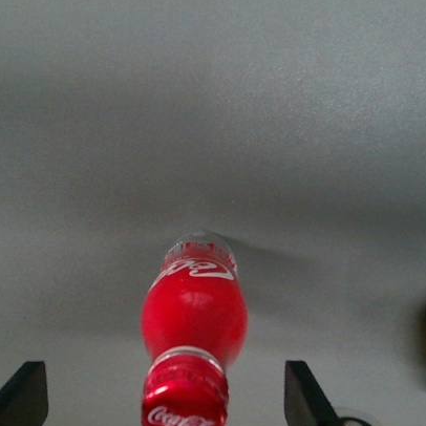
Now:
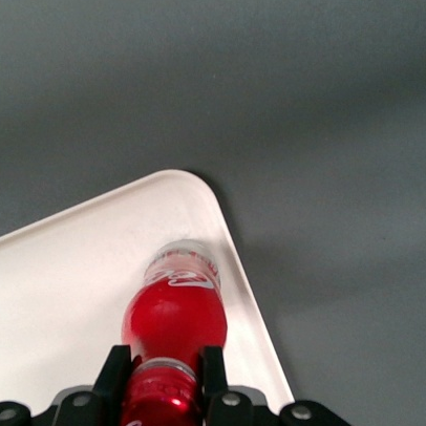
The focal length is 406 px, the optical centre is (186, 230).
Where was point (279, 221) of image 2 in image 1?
out of view
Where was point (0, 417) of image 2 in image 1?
on the gripper
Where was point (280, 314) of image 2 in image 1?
out of view
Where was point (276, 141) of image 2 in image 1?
out of view
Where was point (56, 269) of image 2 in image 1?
out of view
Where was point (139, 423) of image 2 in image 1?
moved
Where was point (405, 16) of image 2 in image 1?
[106, 140]
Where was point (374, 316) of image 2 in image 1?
out of view
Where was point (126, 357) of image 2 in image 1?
on the gripper
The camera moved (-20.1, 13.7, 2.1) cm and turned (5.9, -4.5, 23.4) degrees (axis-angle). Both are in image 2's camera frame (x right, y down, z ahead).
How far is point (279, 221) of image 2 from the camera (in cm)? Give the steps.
In image 1: out of view, so can't triangulate
Depth: about 29.5 cm
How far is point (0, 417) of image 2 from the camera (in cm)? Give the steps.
In image 1: it moves with the camera, so can't triangulate
Depth: about 10.1 cm
